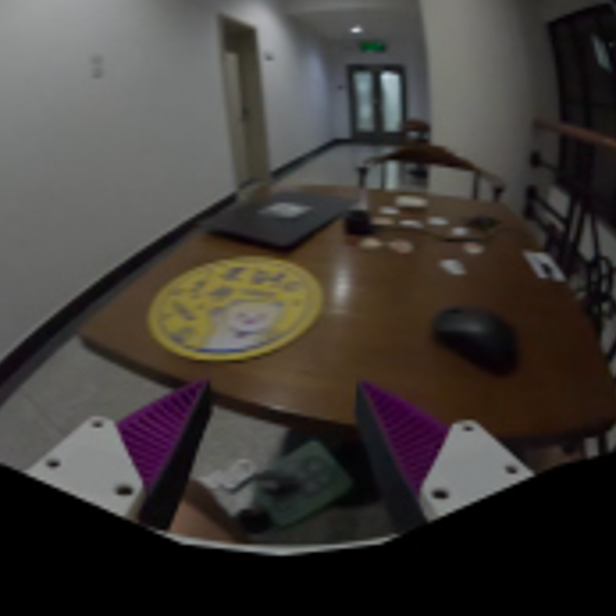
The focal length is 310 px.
Distance from camera: which is greater, pixel 140,226 or pixel 208,468?
Answer: Looks like pixel 140,226.
Quick one: depth of pixel 468,108? No need to be exact.
Answer: I'd say 1.2 meters.
Pick the nearer of pixel 211,158 and pixel 105,179.
Answer: That's pixel 105,179.
